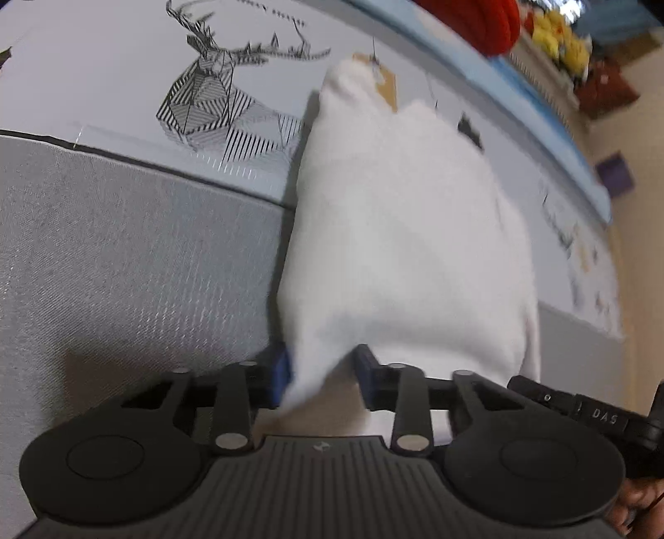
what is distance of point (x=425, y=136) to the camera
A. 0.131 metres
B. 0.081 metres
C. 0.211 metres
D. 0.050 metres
C. 0.211 metres
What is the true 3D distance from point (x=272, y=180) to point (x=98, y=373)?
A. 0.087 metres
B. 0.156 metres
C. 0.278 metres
B. 0.156 metres
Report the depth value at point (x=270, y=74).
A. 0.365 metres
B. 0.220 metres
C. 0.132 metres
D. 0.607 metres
B. 0.220 metres
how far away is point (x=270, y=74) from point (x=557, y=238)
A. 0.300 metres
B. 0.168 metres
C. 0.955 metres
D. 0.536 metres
D. 0.536 metres
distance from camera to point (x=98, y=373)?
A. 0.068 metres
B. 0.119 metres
B. 0.119 metres
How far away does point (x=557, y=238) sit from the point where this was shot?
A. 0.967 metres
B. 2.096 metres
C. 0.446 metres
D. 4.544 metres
C. 0.446 metres
